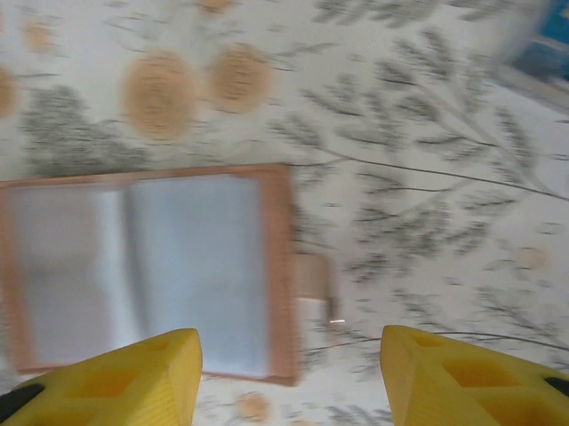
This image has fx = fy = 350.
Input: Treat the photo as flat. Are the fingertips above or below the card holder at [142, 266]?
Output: below
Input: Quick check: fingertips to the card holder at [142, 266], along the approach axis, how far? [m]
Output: 0.085 m
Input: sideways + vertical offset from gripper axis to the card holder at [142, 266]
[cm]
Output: 7.7 cm to the left and 3.2 cm down
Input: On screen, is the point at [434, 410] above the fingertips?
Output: no
